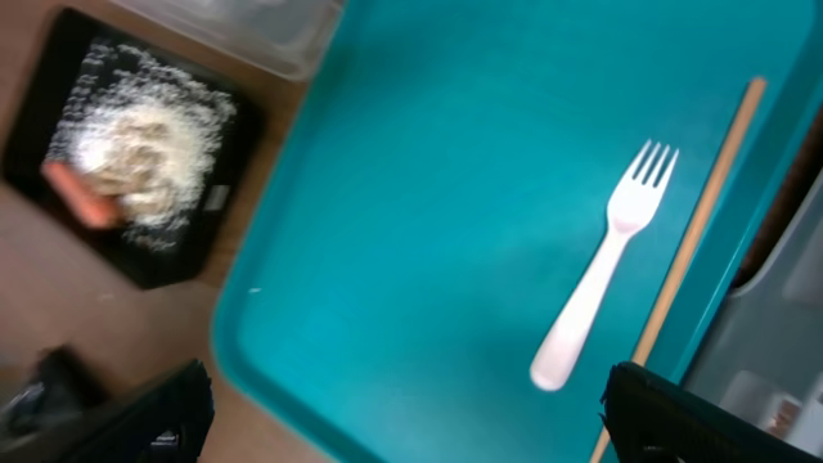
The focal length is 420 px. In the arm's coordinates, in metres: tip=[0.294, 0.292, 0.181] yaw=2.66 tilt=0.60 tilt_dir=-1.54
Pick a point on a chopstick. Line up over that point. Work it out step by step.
Chopstick: pixel (747, 109)
Going straight down, the gripper lands at: (500, 306)
Gap right in the picture ≈ 0.139 m
Gap up in the picture ≈ 0.114 m
Picture right, in the arm's axes = (cos(yaw), sin(yaw)) = (cos(2.66), sin(2.66)) = (-0.886, 0.463)
Picture up, in the arm's axes = (-sin(yaw), cos(yaw)) = (-0.463, -0.886)
Move = gap right × picture right + gap up × picture up = 0.139 × (-0.886, 0.463) + 0.114 × (-0.463, -0.886) = (-0.176, -0.037) m
Target = tip + move = (0.294, 0.292) + (-0.176, -0.037) = (0.118, 0.255) m
Length of the move = √((-0.176)² + (-0.037)²) = 0.180 m
Already lined up (within 0.02 m)? 0.180 ≥ 0.02, so no
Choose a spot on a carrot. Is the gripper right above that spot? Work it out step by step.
Carrot: pixel (93, 206)
Going straight down, the gripper lands at: (500, 306)
Gap right in the picture ≈ -0.378 m
Gap up in the picture ≈ 0.081 m
Picture right, in the arm's axes = (cos(yaw), sin(yaw)) = (cos(2.66), sin(2.66)) = (-0.886, 0.463)
Picture up, in the arm's axes = (-sin(yaw), cos(yaw)) = (-0.463, -0.886)
Move = gap right × picture right + gap up × picture up = -0.378 × (-0.886, 0.463) + 0.081 × (-0.463, -0.886) = (0.297, -0.247) m
Target = tip + move = (0.294, 0.292) + (0.297, -0.247) = (0.591, 0.045) m
Length of the move = √(0.297² + (-0.247)²) = 0.386 m
Lined up (within 0.02 m)? 0.386 ≥ 0.02, so no
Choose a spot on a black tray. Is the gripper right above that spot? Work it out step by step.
Black tray: pixel (156, 269)
Going straight down, the gripper lands at: (500, 306)
Gap right in the picture ≈ -0.289 m
Gap up in the picture ≈ 0.023 m
Picture right, in the arm's axes = (cos(yaw), sin(yaw)) = (cos(2.66), sin(2.66)) = (-0.886, 0.463)
Picture up, in the arm's axes = (-sin(yaw), cos(yaw)) = (-0.463, -0.886)
Move = gap right × picture right + gap up × picture up = -0.289 × (-0.886, 0.463) + 0.023 × (-0.463, -0.886) = (0.245, -0.154) m
Target = tip + move = (0.294, 0.292) + (0.245, -0.154) = (0.539, 0.138) m
Length of the move = √(0.245² + (-0.154)²) = 0.289 m
Lined up (within 0.02 m)? 0.289 ≥ 0.02, so no
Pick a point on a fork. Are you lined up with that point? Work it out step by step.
Fork: pixel (638, 192)
Going straight down, the gripper lands at: (500, 306)
Gap right in the picture ≈ 0.081 m
Gap up in the picture ≈ 0.069 m
Picture right, in the arm's axes = (cos(yaw), sin(yaw)) = (cos(2.66), sin(2.66)) = (-0.886, 0.463)
Picture up, in the arm's axes = (-sin(yaw), cos(yaw)) = (-0.463, -0.886)
Move = gap right × picture right + gap up × picture up = 0.081 × (-0.886, 0.463) + 0.069 × (-0.463, -0.886) = (-0.104, -0.024) m
Target = tip + move = (0.294, 0.292) + (-0.104, -0.024) = (0.190, 0.268) m
Length of the move = √((-0.104)² + (-0.024)²) = 0.107 m
Lined up (within 0.02 m)? 0.107 ≥ 0.02, so no
